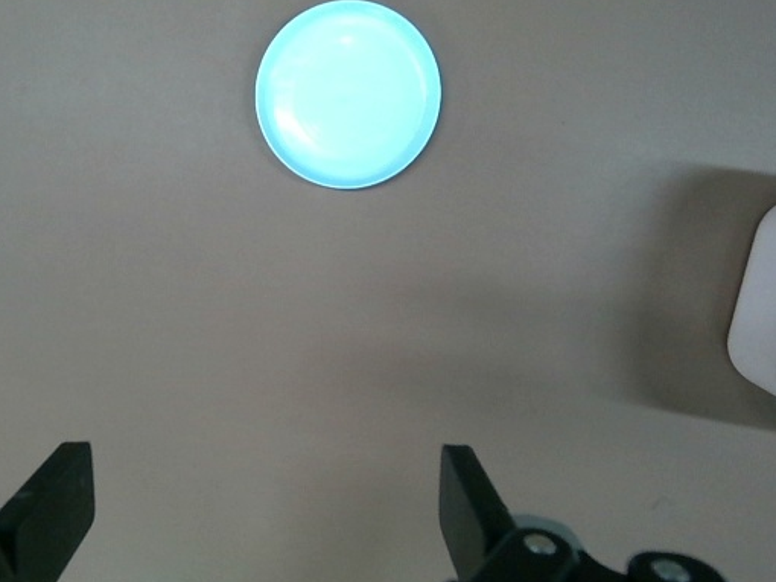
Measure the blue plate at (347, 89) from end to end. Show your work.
Real size ≈ 18.5 cm
Opposite edges: (348, 0), (348, 188)
Size in pixels = 188 − 0 = 188 px
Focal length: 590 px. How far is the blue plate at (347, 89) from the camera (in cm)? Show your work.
Depth = focal length × real size ÷ size in pixels = 590 × 18.5 ÷ 188 = 58.1 cm
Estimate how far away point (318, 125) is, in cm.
60.6
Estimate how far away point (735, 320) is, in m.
0.589
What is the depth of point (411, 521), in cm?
65.6
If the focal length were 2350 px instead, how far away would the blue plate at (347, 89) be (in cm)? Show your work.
Depth = focal length × real size ÷ size in pixels = 2350 × 18.5 ÷ 188 = 231.2 cm
